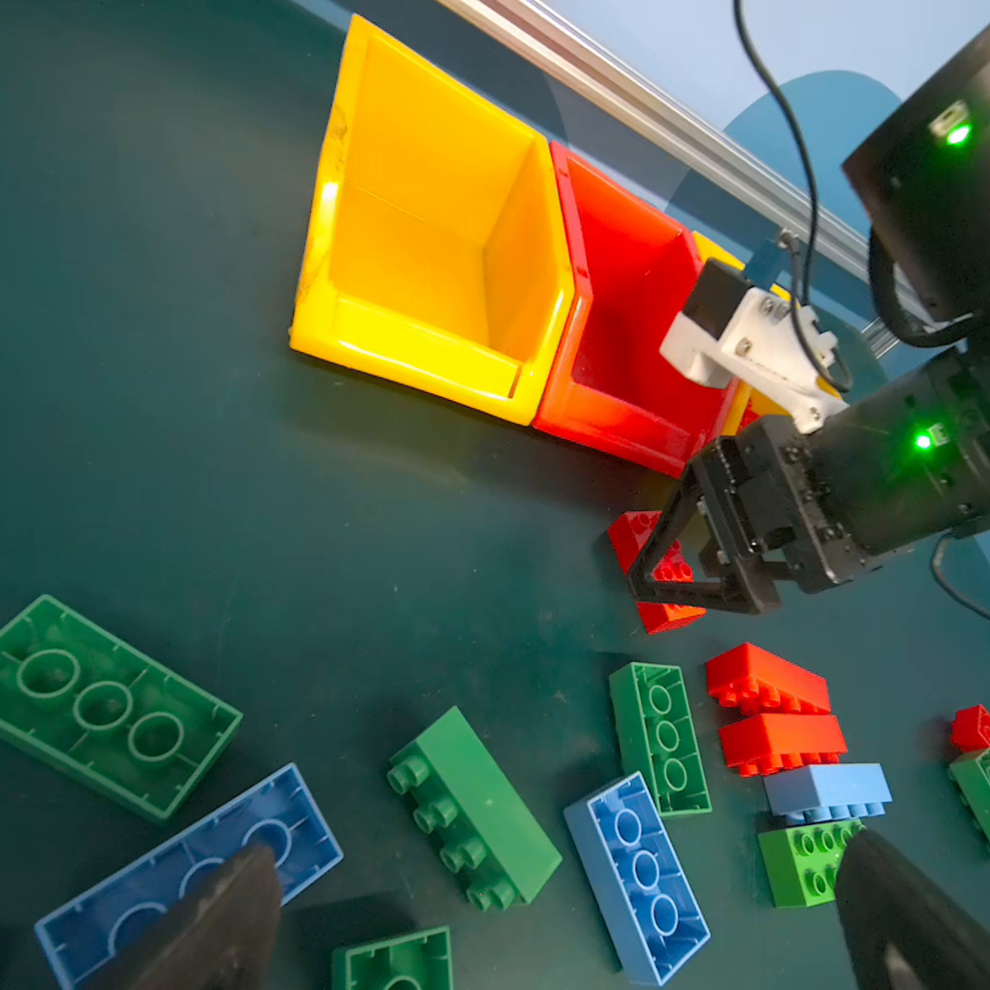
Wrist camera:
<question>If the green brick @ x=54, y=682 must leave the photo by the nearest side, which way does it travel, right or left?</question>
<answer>left</answer>
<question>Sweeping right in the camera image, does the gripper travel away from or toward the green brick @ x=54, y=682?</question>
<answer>away from</answer>
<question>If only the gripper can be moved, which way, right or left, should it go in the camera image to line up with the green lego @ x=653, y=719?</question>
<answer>right</answer>
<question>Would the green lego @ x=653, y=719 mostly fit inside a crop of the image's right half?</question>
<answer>yes</answer>
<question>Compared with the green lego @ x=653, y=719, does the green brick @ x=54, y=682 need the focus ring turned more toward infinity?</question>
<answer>no</answer>
